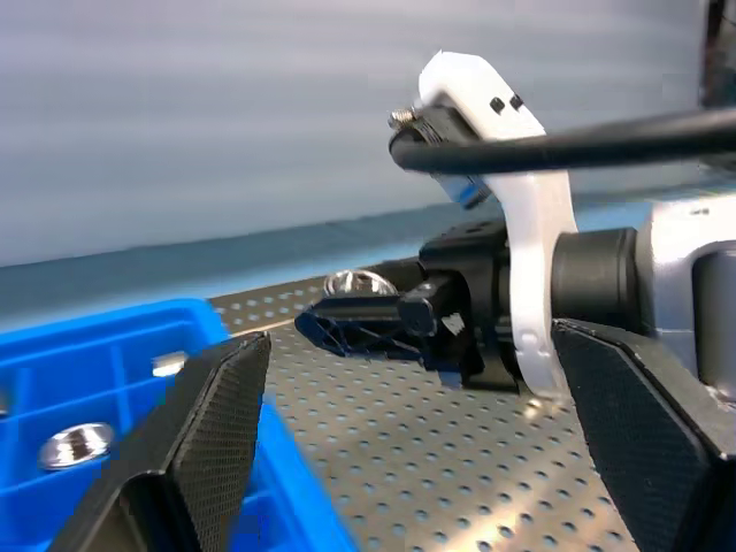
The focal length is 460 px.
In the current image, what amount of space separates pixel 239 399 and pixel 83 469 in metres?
0.188

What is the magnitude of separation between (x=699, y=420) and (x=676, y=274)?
0.065 metres

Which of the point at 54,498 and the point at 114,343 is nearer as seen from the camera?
the point at 54,498

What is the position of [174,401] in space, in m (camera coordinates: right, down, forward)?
(-0.031, 0.020, 0.072)

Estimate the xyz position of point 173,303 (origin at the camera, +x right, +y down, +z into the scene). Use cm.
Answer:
(-14.0, 1.8, 32.5)

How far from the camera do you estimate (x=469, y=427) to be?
32.5 cm

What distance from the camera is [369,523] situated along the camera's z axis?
0.826ft

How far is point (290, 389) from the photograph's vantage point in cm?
35.7

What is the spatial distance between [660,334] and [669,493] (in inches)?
2.58

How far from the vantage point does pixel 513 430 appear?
12.64 inches

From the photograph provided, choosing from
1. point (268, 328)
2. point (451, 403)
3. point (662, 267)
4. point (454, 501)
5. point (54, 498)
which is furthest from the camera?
point (268, 328)

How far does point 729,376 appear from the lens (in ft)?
0.369

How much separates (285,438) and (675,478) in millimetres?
162

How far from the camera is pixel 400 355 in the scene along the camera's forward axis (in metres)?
0.175

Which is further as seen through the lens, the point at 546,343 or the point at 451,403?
the point at 451,403

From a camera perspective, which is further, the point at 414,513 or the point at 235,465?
the point at 414,513

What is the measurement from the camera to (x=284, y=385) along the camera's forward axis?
0.359m

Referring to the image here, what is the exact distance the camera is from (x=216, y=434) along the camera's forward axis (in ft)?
0.241

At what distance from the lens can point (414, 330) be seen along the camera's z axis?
0.154 meters

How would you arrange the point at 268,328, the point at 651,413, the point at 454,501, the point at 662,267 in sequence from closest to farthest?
the point at 651,413 → the point at 662,267 → the point at 454,501 → the point at 268,328

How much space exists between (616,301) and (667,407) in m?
0.068

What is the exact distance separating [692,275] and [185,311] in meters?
0.296

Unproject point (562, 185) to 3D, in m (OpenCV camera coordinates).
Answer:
(0.064, -0.031, 0.149)
